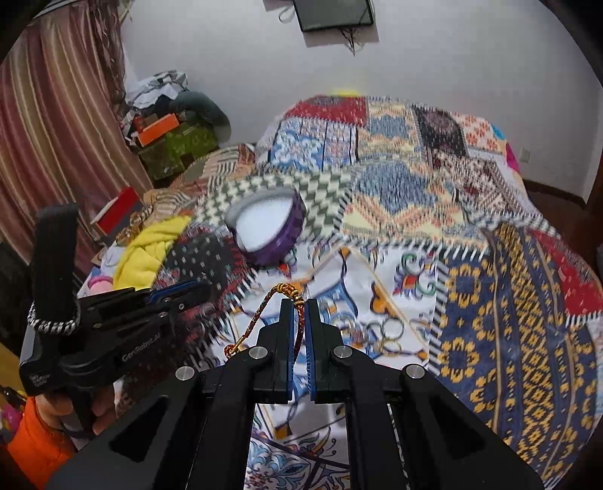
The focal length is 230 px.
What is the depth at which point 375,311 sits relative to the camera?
0.652 feet

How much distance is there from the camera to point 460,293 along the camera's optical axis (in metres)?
0.17

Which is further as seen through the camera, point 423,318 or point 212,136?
point 212,136

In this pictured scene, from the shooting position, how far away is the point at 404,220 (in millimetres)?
243

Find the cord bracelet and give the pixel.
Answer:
(289,290)

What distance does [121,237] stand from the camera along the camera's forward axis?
0.70 metres

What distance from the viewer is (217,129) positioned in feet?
5.05

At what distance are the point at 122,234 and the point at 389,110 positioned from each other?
3.311 ft

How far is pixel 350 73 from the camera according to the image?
3.338 ft

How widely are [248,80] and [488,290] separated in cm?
160.1

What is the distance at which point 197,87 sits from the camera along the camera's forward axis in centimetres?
128.4

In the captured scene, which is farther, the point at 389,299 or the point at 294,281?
the point at 294,281

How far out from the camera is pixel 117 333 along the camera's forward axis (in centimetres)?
10.0

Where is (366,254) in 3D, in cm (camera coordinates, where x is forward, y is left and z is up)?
(21.5, -6.9, -0.6)

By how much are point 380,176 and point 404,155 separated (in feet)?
0.81

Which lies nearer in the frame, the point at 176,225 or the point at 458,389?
the point at 458,389

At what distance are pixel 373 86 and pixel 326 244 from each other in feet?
4.24

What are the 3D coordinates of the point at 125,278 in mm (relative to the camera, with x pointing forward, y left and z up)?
(391, 351, -62)
